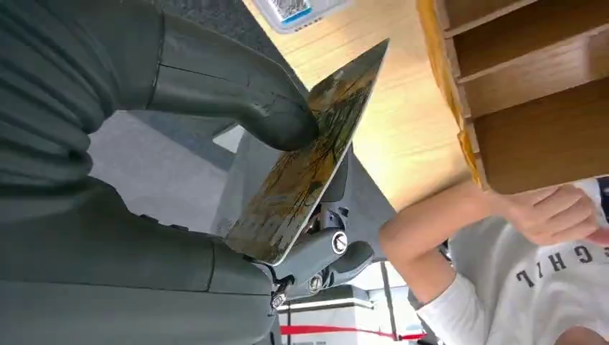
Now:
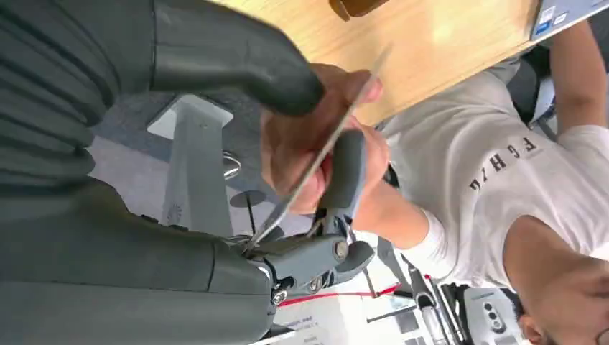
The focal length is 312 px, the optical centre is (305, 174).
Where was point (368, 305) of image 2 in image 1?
out of view
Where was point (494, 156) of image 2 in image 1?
[555, 254]
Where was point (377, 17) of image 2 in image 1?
hidden
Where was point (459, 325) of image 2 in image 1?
out of view
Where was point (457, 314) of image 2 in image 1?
out of view
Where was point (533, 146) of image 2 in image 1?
[602, 253]
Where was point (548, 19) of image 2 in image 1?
out of view
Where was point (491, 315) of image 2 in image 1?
out of view
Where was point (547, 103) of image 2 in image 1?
out of view
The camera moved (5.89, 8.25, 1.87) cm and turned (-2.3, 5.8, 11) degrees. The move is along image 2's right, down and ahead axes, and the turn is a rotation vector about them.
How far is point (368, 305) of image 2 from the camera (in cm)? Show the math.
In image 1: out of view, so can't triangulate
Depth ≈ 487.0 cm
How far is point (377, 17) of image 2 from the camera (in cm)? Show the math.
In image 1: hidden, so can't triangulate
Depth ≈ 36.6 cm
